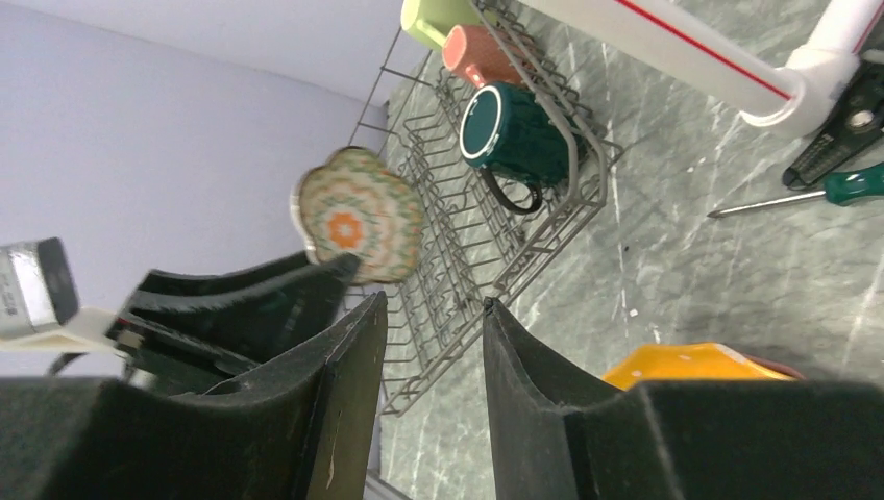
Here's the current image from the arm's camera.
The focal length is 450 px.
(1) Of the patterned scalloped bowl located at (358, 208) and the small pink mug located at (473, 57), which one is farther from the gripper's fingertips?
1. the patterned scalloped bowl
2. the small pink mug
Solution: 2
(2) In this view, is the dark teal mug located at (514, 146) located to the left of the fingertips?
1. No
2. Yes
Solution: 1
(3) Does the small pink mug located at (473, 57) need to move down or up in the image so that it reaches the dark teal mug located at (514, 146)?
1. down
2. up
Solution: 1
